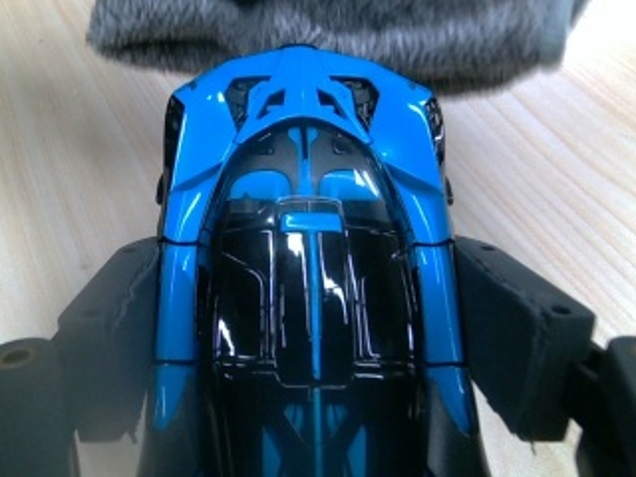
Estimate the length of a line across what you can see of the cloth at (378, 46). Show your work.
True size: about 13.3 cm
Edges: (92, 46), (563, 46)
Size in pixels = 563 - 92 = 471 px
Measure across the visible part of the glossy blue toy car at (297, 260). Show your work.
True size: about 5.4 cm
Edges: (161, 260), (452, 260)
Size in pixels = 452 - 161 = 291 px
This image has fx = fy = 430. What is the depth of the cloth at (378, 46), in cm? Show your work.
Depth = focal length * true size / size in pixels = 430 * 13.3 / 471 = 12.1 cm
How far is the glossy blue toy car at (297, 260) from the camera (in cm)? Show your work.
Depth = focal length * true size / size in pixels = 430 * 5.4 / 291 = 8.0 cm
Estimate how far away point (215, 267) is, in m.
0.080
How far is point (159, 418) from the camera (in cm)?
7.3
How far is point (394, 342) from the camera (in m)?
0.076
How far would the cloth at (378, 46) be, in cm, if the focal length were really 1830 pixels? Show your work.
Depth = focal length * true size / size in pixels = 1830 * 13.3 / 471 = 51.7 cm
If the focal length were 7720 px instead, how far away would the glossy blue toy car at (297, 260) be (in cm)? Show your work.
Depth = focal length * true size / size in pixels = 7720 * 5.4 / 291 = 143.3 cm
